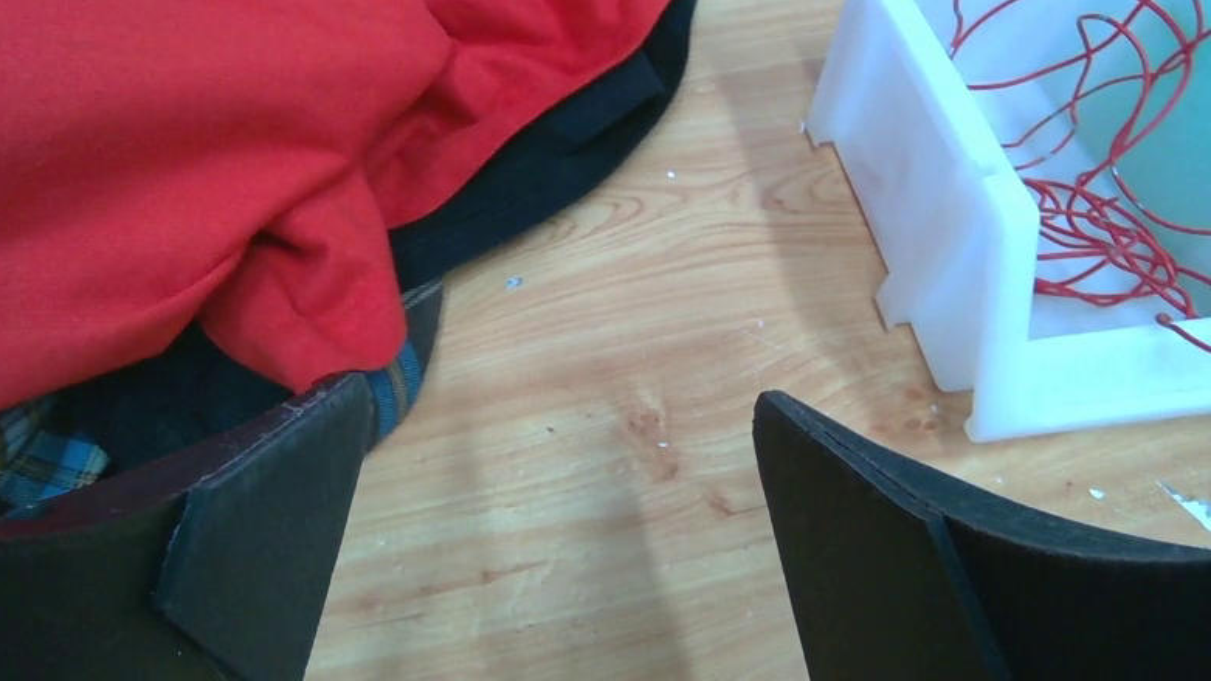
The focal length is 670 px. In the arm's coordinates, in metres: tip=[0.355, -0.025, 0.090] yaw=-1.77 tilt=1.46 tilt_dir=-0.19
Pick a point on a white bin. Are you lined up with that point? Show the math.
White bin: at (951, 200)
Going straight down, the gripper lands at: (585, 509)
Offset right in the image: about 0.111 m
Offset up in the image: about 0.071 m
Image right, in the arm's axes = (cos(yaw), sin(yaw)) = (cos(-1.77), sin(-1.77)) = (-0.198, -0.980)
Image up, in the arm's axes = (-sin(yaw), cos(yaw)) = (0.980, -0.198)
Move = offset right * image right + offset up * image up = 0.111 * (-0.198, -0.980) + 0.071 * (0.980, -0.198) = (0.048, -0.123) m
New position = tip + move = (0.355, -0.025) + (0.048, -0.123) = (0.403, -0.148) m
Distance to move = sqrt(0.048^2 + (-0.123)^2) = 0.132 m
Lined up (within 0.02 m)? 0.132 >= 0.02, so no
